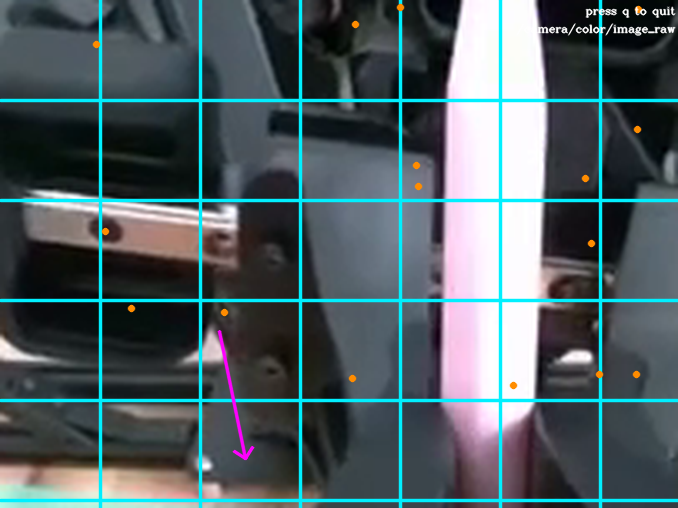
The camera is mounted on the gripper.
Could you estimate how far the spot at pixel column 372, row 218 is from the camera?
Roughly 7.7in.
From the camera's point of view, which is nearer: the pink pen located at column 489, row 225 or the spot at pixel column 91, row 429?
The pink pen located at column 489, row 225.
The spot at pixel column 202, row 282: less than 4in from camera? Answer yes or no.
No.
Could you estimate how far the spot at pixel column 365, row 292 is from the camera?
Roughly 7.5in.
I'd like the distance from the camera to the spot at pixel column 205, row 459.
Roughly 24.5in.
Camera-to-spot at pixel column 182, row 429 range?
Roughly 25.8in.
